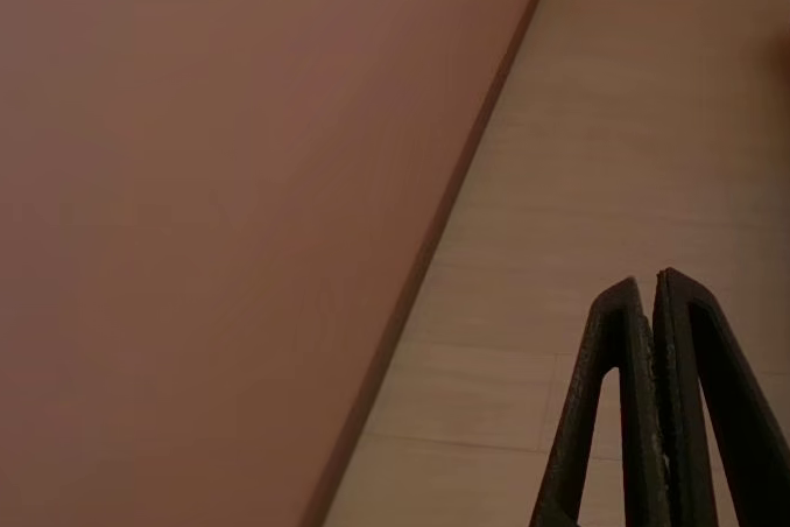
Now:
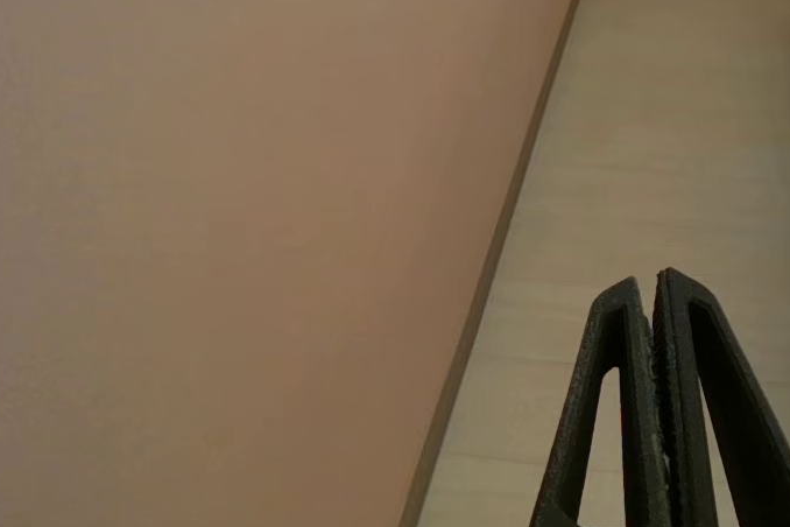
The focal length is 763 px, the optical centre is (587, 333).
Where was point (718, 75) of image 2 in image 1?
[666, 103]
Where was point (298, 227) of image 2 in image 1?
[17, 372]
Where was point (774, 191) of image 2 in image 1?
[715, 237]
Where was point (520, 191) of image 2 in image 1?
[439, 239]
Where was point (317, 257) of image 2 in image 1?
[61, 397]
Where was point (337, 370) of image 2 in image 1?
[113, 517]
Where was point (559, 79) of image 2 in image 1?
[496, 110]
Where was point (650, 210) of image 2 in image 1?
[578, 259]
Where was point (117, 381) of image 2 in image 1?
out of view
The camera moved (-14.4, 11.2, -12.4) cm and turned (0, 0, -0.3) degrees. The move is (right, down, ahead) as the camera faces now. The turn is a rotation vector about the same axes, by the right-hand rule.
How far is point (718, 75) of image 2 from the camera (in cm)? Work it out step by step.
Match in image 1: (666, 103)
Lens distortion: small
With the camera's turn undone = (666, 103) rotated by (0, 0, 0.3) degrees = (667, 103)
Disparity in x = 667 - 718 = -51 px
Pixels from centre = 667 - 587 = 80 px
Depth = (focal length * move right - pixels from centre * move ahead) / disparity = (763 * (-14.4) - 80 * (-12.4)) / (-51) = (-10987.2 - (-992)) / (-51) = -9995.2 / (-51) = 196.0 cm
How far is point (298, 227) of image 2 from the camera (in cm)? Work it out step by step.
Match in image 1: (17, 372)
Lens distortion: too large to triangulate
Depth ≈ 62.8 cm
